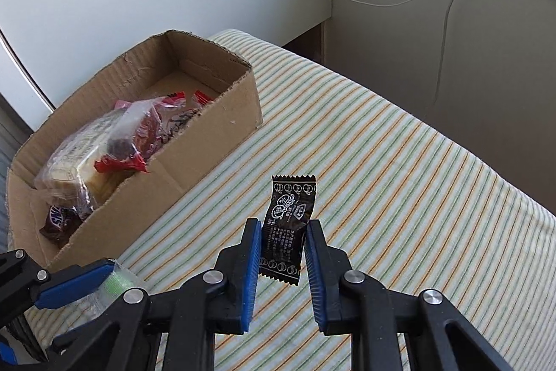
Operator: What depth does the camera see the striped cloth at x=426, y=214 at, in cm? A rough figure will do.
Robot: 18 centimeters
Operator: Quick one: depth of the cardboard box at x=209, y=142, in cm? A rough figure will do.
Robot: 20 centimeters
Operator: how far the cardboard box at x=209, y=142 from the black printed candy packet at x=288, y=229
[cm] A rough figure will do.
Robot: 11 centimeters
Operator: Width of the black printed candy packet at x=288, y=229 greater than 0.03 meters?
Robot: no
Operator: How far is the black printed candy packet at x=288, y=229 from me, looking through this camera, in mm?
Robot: 110 millimeters
